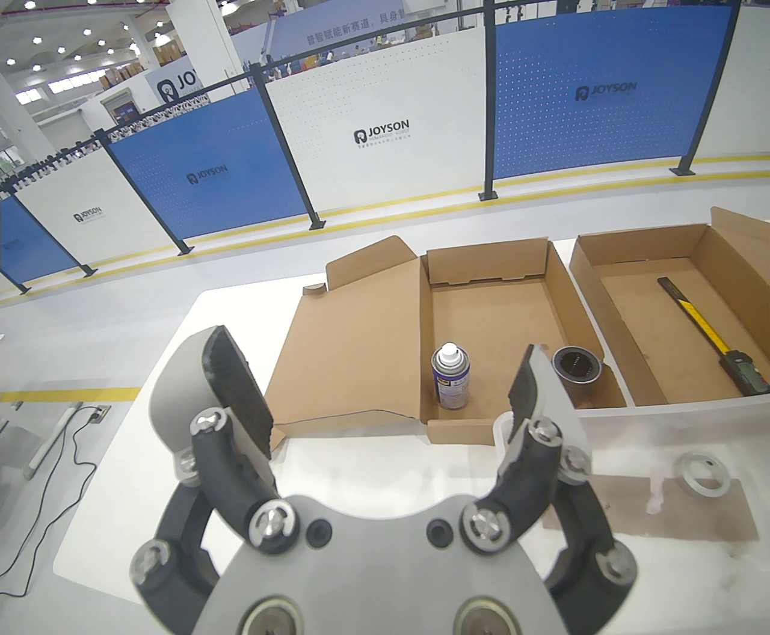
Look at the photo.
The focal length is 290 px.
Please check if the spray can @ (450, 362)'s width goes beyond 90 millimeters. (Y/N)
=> N
